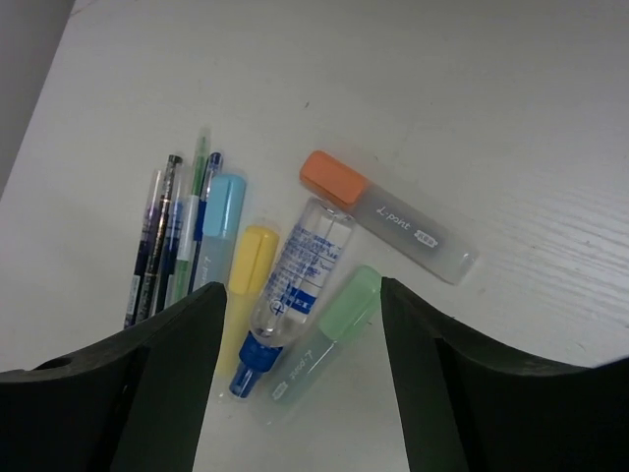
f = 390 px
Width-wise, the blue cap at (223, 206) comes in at 0.02 m.
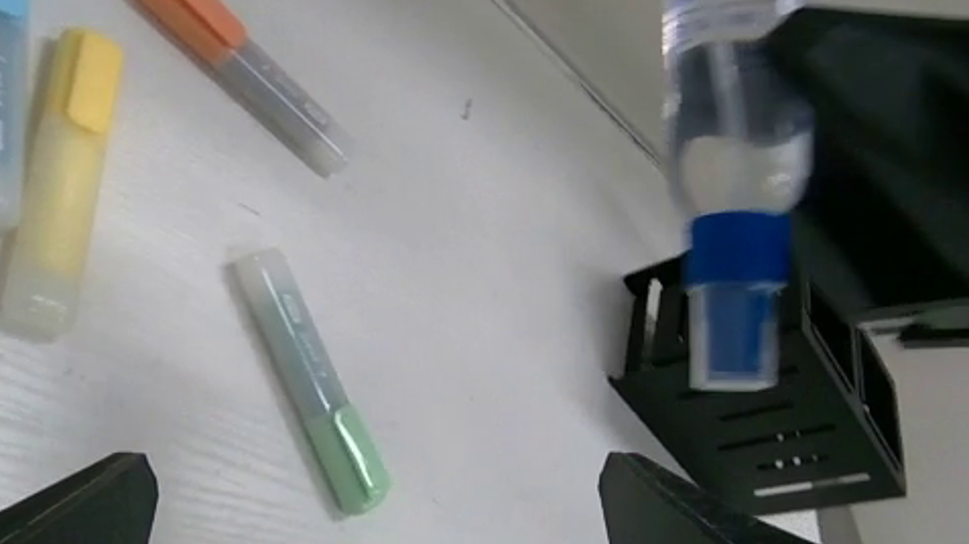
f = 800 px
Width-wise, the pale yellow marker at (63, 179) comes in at 0.02 m.
